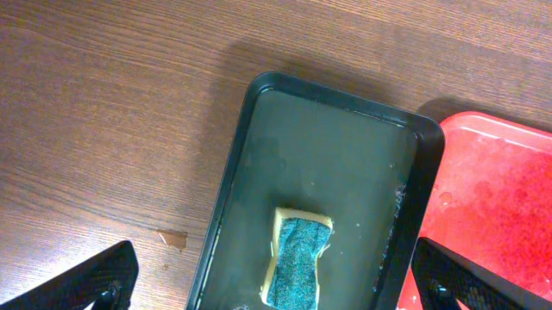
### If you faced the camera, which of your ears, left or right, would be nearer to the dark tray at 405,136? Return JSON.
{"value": "left"}

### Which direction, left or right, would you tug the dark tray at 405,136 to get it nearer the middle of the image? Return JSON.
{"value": "left"}

